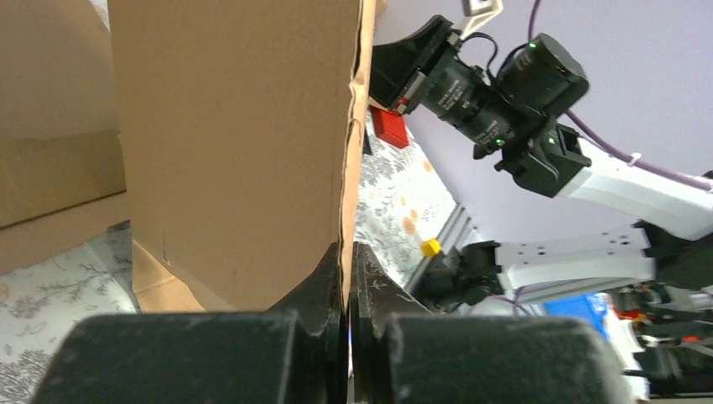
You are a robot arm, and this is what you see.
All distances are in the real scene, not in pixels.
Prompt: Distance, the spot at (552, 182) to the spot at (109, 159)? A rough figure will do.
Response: The distance from the spot at (552, 182) to the spot at (109, 159) is 0.45 m.

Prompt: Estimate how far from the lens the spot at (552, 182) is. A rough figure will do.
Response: Seen from the camera, the spot at (552, 182) lies at a depth of 0.39 m.

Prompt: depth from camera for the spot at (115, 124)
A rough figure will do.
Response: The range from the camera to the spot at (115, 124) is 0.36 m.

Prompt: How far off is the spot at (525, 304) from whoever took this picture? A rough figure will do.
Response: The spot at (525, 304) lies at roughly 0.93 m from the camera.

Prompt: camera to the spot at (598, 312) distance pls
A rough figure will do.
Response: The scene depth at the spot at (598, 312) is 0.99 m.

